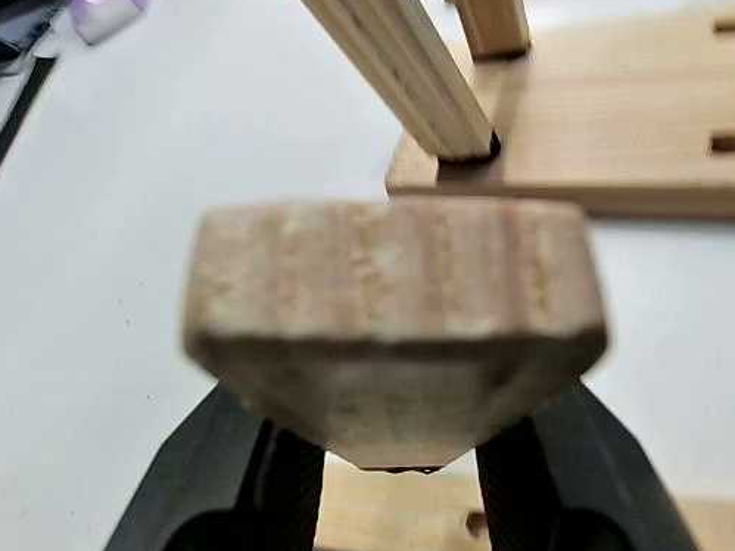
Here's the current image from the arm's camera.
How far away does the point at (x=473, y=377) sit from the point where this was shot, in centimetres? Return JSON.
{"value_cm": 4.7}

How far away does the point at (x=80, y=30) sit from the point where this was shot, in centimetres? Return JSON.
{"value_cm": 64.4}

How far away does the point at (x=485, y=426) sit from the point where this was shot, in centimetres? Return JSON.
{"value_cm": 6.2}

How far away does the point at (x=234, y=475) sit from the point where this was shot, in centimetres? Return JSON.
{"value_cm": 5.8}

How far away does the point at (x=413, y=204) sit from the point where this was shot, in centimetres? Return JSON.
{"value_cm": 4.5}

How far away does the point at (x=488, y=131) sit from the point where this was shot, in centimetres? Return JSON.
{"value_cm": 23.8}

